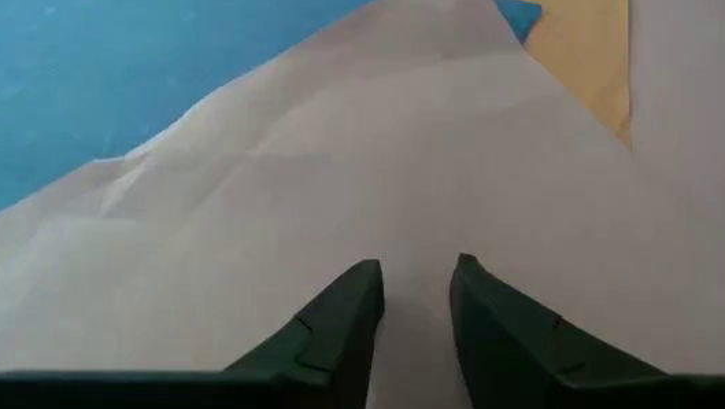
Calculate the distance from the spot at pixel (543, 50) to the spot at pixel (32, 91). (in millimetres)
~187 mm
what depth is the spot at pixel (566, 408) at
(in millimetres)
Its depth is about 53 mm.
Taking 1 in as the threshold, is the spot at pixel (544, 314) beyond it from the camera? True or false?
true
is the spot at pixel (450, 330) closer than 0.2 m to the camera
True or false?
true
